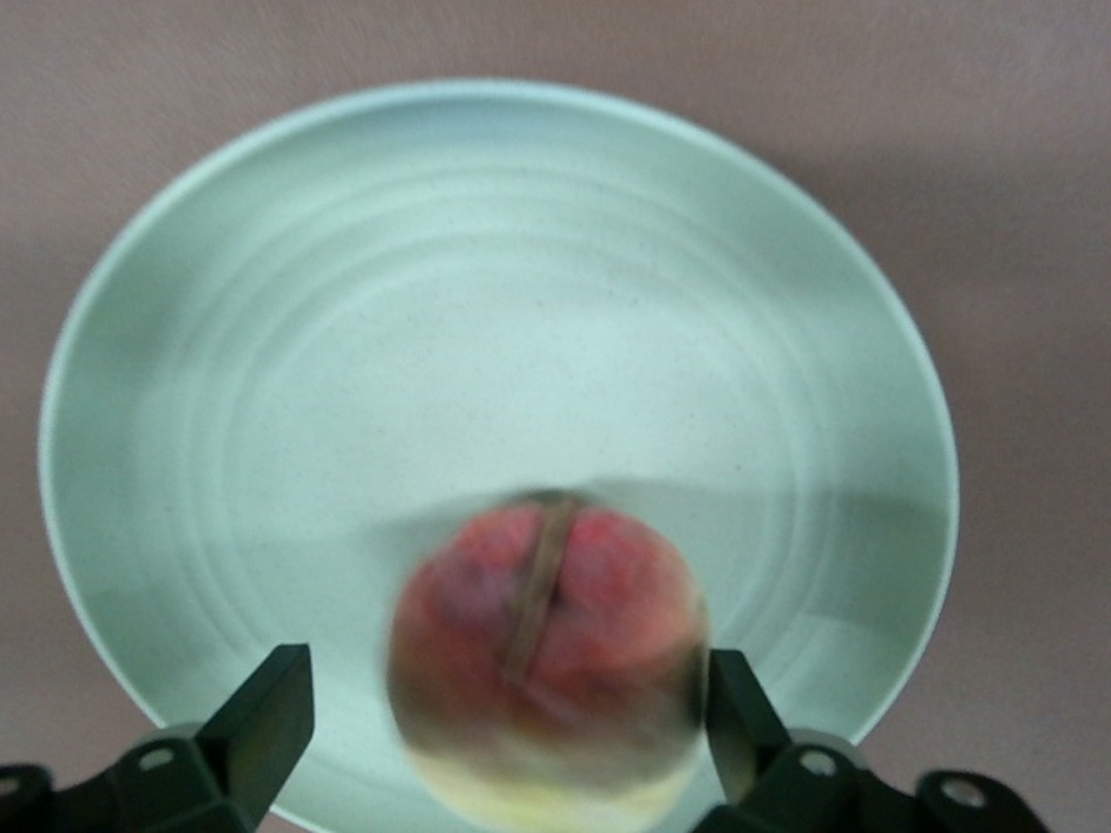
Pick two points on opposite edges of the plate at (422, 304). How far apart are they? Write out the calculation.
Real size ≈ 21.9 cm
Edge pixels: (53, 541), (923, 344)
Apparent size = √((923 − 53)² + (541 − 344)²) = 892 px
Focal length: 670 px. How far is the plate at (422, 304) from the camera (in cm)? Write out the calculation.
Depth = focal length × real size / apparent size = 670 × 21.9 / 892 = 16.4 cm
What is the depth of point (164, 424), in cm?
17.3
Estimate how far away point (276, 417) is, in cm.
17.9
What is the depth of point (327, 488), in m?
0.187
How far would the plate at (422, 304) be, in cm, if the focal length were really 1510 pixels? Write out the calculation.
Depth = focal length × real size / apparent size = 1510 × 21.9 / 892 = 37.1 cm
